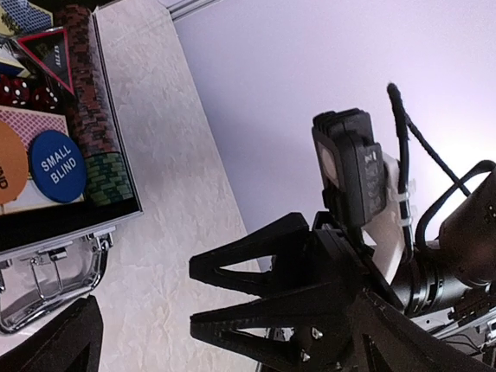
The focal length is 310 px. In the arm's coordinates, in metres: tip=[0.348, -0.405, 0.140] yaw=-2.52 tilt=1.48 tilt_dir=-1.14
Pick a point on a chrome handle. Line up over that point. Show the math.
Chrome handle: pixel (4, 324)
Going straight down, the gripper lands at: (20, 333)
Offset right in the picture ≈ -0.015 m
Offset up in the picture ≈ -0.002 m
Picture right, in the arm's axes = (cos(yaw), sin(yaw)) = (cos(-2.52), sin(-2.52)) = (-0.813, -0.582)
Picture up, in the arm's axes = (-sin(yaw), cos(yaw)) = (0.582, -0.813)
Move = offset right × picture right + offset up × picture up = -0.015 × (-0.813, -0.582) + (-0.002) × (0.582, -0.813) = (0.011, 0.010) m
Goal = tip + move = (0.348, -0.405) + (0.011, 0.010) = (0.359, -0.395) m
Distance to move = √(0.011² + 0.010²) = 0.015 m
Lined up already (within 0.02 m)? 0.015 < 0.02, so yes
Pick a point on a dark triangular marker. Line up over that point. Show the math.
Dark triangular marker: pixel (46, 48)
Going straight down, the gripper lands at: (20, 333)
Offset right in the picture ≈ -0.100 m (measured in the arm's xy plane; from this camera angle, the point appears right of the landing spot)
Offset up in the picture ≈ 0.152 m
Picture right, in the arm's axes = (cos(yaw), sin(yaw)) = (cos(-2.52), sin(-2.52)) = (-0.813, -0.582)
Picture up, in the arm's axes = (-sin(yaw), cos(yaw)) = (0.582, -0.813)
Move = offset right × picture right + offset up × picture up = -0.100 × (-0.813, -0.582) + 0.152 × (0.582, -0.813) = (0.170, -0.065) m
Goal = tip + move = (0.348, -0.405) + (0.170, -0.065) = (0.518, -0.470) m
Distance to move = √(0.170² + (-0.065)²) = 0.182 m
Lined up already (within 0.02 m)? 0.182 ≥ 0.02, so no
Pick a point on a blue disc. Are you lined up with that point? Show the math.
Blue disc: pixel (58, 166)
Going straight down, the gripper lands at: (20, 333)
Offset right in the picture ≈ -0.036 m (measured in the arm's xy plane; from this camera angle, the point appears right of the landing spot)
Offset up in the picture ≈ 0.096 m
Picture right, in the arm's axes = (cos(yaw), sin(yaw)) = (cos(-2.52), sin(-2.52)) = (-0.813, -0.582)
Picture up, in the arm's axes = (-sin(yaw), cos(yaw)) = (0.582, -0.813)
Move = offset right × picture right + offset up × picture up = -0.036 × (-0.813, -0.582) + 0.096 × (0.582, -0.813) = (0.085, -0.057) m
Goal = tip + move = (0.348, -0.405) + (0.085, -0.057) = (0.433, -0.462) m
Distance to move = √(0.085² + (-0.057)²) = 0.102 m
Lined up (within 0.02 m)? 0.102 ≥ 0.02, so no
